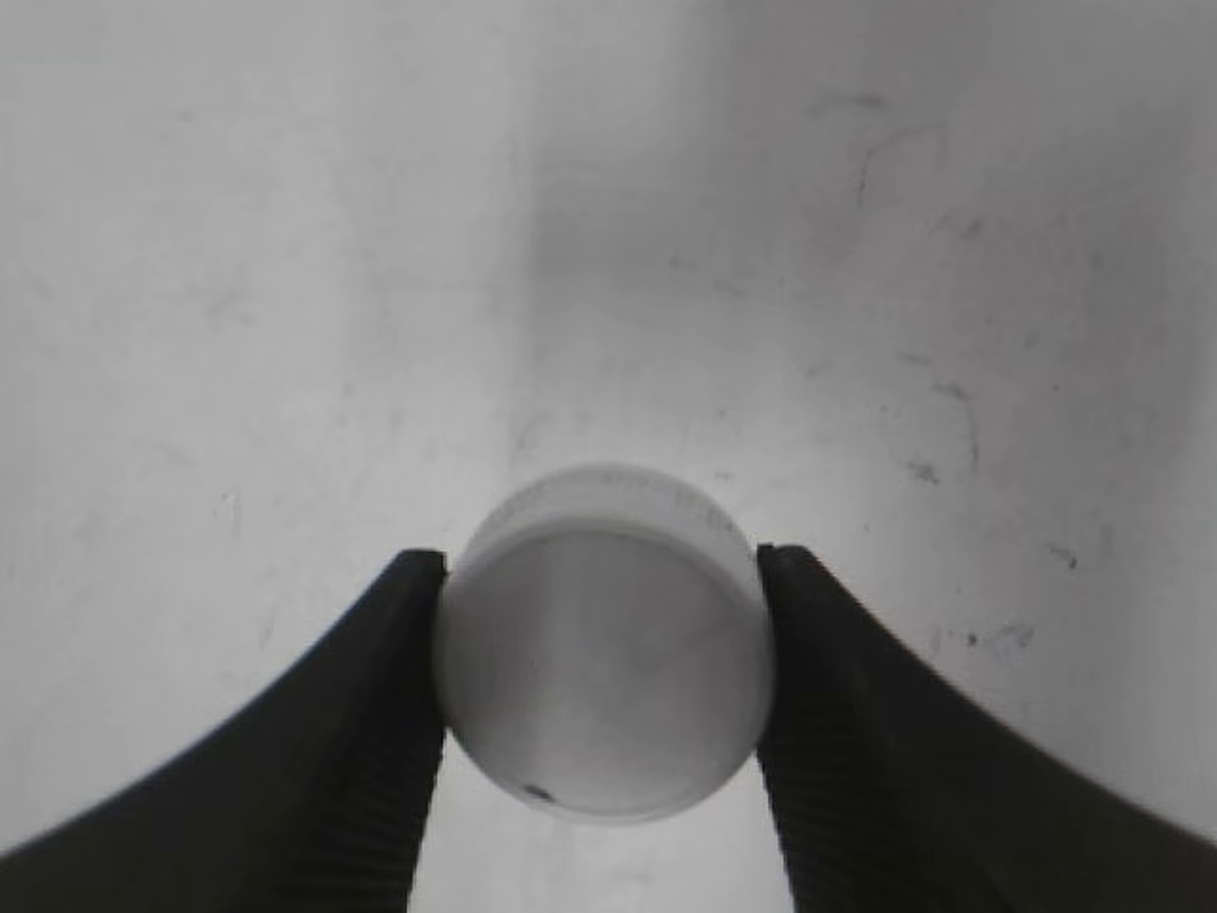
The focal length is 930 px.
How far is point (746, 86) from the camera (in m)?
0.144
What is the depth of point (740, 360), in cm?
15.5
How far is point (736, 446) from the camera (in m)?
0.159
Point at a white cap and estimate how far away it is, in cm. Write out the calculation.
Pixel: (603, 643)
Opposite edges: (436, 642), (771, 642)
Size in pixels = 771 − 436 = 335 px
Real size ≈ 3.8 cm
Depth = focal length × real size ÷ size in pixels = 930 × 3.8 ÷ 335 = 10.5 cm
